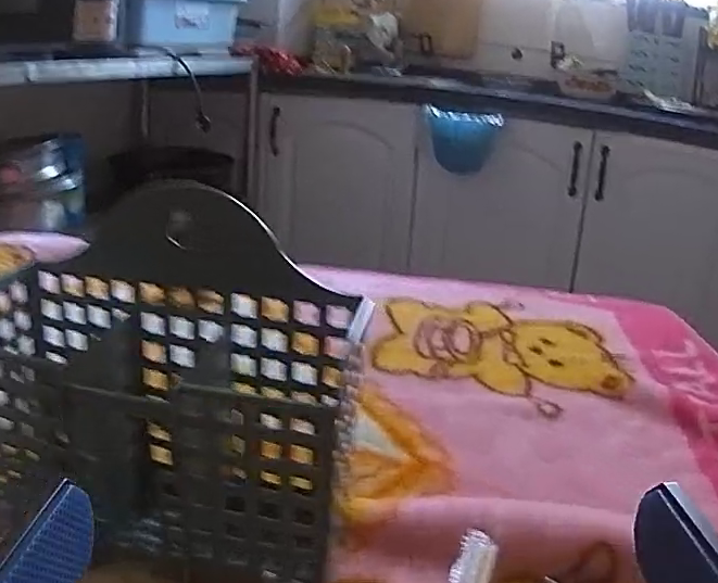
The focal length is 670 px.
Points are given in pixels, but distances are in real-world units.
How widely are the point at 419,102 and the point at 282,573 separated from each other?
1402mm

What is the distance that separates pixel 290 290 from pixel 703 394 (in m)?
0.362

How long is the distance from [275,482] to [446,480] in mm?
146

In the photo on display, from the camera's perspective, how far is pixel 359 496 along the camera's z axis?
343mm

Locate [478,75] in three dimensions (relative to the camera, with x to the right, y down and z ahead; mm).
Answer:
(365, -665, 1954)

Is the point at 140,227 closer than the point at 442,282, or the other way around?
the point at 140,227

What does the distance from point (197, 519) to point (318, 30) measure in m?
2.007

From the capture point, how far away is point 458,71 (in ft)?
6.524

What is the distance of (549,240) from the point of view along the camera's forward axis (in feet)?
4.970

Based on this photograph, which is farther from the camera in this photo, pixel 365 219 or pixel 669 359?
pixel 365 219

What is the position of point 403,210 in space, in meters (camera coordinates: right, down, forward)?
(0.108, -0.199, 1.621)

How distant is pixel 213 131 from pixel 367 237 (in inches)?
20.01

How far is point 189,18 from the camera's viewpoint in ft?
4.617

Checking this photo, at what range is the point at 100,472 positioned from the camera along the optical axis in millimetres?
254

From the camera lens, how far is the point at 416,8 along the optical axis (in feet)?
6.386

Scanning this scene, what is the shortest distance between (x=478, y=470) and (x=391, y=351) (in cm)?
16.5

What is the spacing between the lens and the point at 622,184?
141.7 centimetres

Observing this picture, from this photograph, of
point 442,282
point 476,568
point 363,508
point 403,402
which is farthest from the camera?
point 442,282

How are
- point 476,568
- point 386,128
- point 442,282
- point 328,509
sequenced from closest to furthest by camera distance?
point 328,509
point 476,568
point 442,282
point 386,128

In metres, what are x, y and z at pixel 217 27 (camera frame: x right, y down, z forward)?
(-0.343, -0.642, 1.510)

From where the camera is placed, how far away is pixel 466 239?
1.585m

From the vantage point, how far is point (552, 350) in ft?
1.780

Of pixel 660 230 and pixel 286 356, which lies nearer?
pixel 286 356
